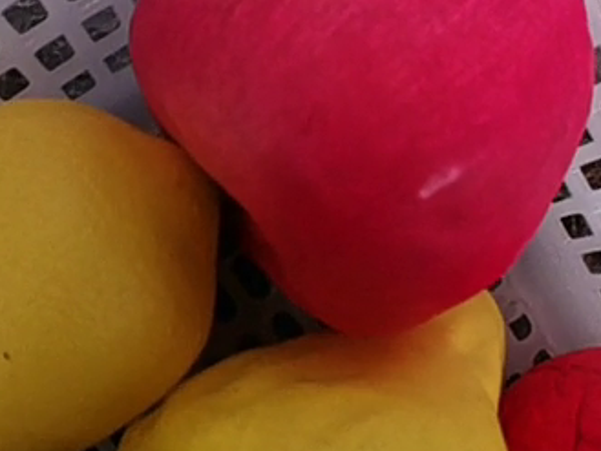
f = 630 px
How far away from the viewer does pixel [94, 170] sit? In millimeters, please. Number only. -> 80
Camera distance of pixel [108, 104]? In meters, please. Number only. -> 0.125
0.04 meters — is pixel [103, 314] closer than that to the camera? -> no
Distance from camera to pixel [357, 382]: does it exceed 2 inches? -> yes
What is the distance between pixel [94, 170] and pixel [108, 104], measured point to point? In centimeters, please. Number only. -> 5.0
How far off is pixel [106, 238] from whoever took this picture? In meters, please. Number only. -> 0.079
